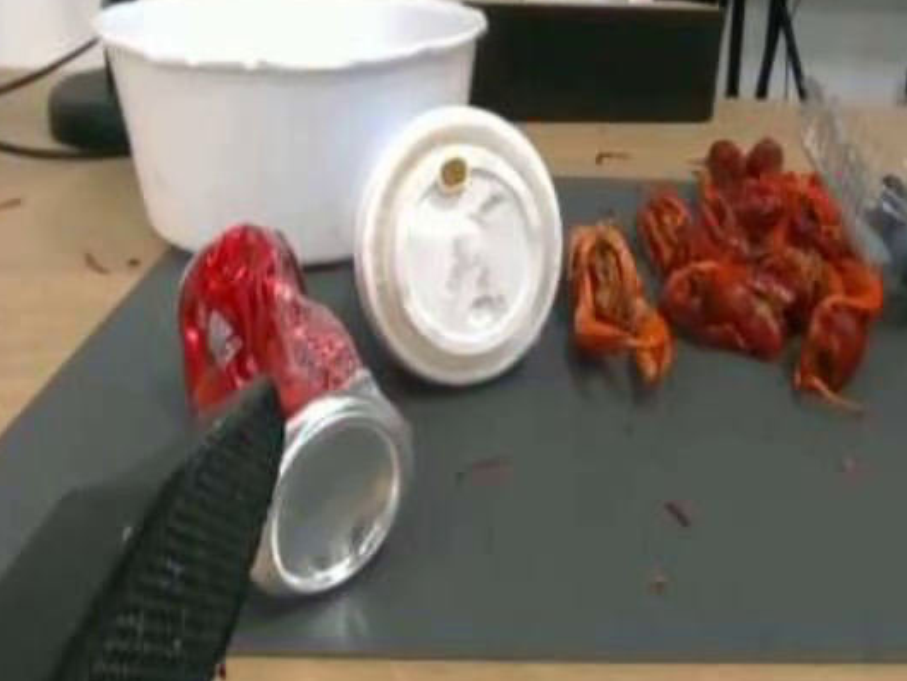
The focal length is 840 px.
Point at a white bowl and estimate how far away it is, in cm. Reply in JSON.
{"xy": [266, 100], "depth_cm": 41.3}
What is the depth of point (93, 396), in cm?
35.6
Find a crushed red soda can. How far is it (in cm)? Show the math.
Location: (248, 317)
Edges: (234, 228), (355, 572)
Apparent size = sqrt((355 - 234)^2 + (572 - 228)^2) = 365 px
Real size: about 12.5 cm
Depth = focal length * real size / apparent size = 840 * 12.5 / 365 = 28.8 cm
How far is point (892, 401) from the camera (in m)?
0.38
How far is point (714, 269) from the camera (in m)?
0.41
